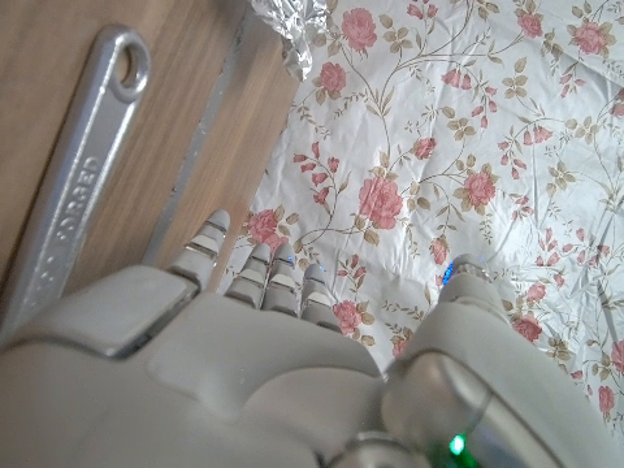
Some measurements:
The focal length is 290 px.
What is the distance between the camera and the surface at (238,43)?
Looks like 20.6 cm.
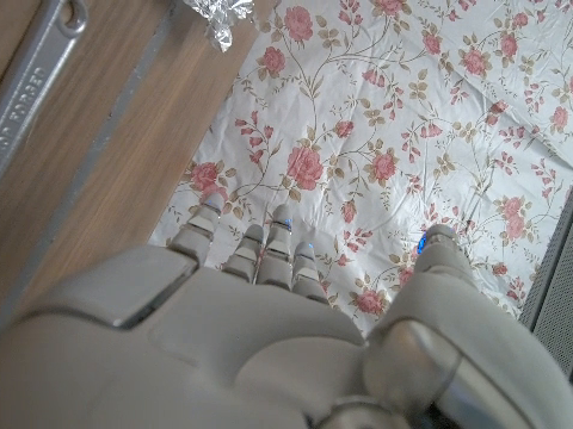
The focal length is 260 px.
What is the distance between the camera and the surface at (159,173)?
Looks like 40.5 cm.
